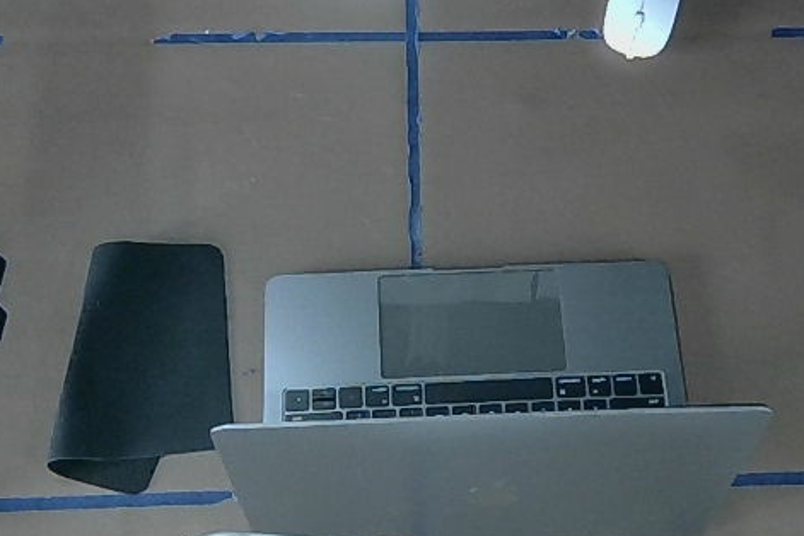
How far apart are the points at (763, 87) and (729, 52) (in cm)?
4.7
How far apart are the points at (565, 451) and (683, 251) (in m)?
0.310
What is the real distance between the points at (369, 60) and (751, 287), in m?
0.366
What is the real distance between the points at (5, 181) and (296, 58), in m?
0.250
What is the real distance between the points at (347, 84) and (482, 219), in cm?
16.8
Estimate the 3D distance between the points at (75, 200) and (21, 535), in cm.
26.8
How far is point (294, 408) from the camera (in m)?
0.846
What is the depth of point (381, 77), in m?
0.976
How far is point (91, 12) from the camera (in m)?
0.993
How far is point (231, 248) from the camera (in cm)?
90.6
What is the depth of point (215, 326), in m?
0.879
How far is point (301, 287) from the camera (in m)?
0.892
